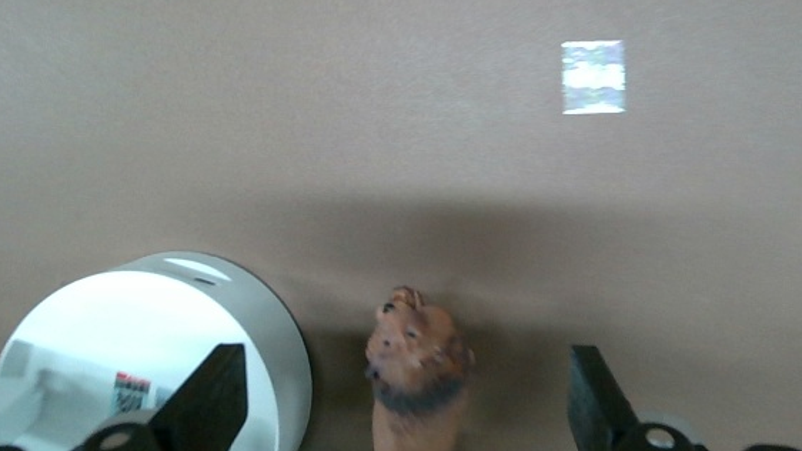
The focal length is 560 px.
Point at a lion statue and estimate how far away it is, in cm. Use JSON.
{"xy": [414, 386], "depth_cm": 16.6}
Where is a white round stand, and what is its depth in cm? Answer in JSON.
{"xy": [169, 356], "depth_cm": 21.0}
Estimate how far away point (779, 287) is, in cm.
22.3
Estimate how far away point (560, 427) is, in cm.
23.1
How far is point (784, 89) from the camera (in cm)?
22.2
